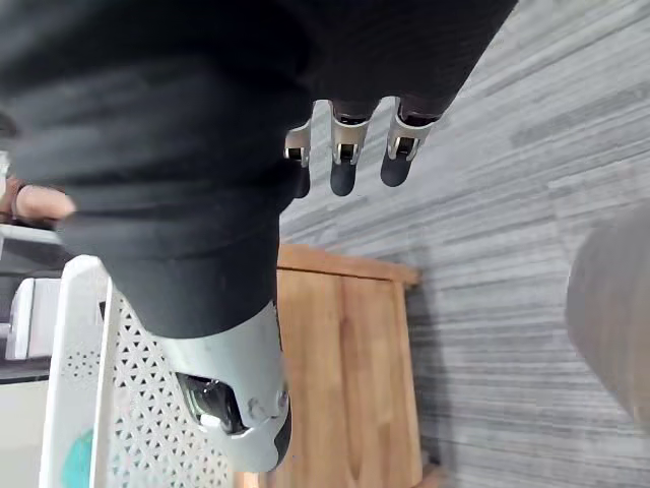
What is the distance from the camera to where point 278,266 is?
395mm

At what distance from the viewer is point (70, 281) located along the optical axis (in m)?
0.400

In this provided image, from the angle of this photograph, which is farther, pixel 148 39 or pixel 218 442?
pixel 218 442

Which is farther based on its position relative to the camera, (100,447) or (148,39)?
(100,447)

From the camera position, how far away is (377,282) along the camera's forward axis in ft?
1.867

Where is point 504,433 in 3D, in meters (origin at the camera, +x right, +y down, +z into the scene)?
(0.323, 0.309, 0.524)

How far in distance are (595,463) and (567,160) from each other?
0.473 meters

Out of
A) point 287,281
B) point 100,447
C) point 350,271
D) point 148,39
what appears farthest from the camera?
point 350,271

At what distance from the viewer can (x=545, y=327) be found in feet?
1.652

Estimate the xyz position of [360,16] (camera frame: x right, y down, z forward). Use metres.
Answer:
(0.007, -0.036, 0.047)

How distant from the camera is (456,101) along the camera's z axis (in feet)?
2.128

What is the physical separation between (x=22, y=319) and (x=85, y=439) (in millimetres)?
346

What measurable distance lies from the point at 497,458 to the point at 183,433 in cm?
53.0

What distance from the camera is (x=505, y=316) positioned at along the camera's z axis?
54.5cm

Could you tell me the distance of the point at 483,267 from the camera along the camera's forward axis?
57.8 centimetres

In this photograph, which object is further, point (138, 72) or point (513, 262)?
point (513, 262)

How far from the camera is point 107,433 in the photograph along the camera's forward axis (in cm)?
24.9

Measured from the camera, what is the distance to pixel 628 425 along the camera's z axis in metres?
0.422

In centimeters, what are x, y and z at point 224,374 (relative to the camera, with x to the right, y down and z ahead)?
(-2.0, 2.6, 6.7)

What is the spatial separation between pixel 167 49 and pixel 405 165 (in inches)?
5.81

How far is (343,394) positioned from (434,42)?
1.450 ft

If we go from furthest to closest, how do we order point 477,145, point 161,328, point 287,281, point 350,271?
point 477,145, point 350,271, point 287,281, point 161,328

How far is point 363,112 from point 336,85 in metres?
0.058
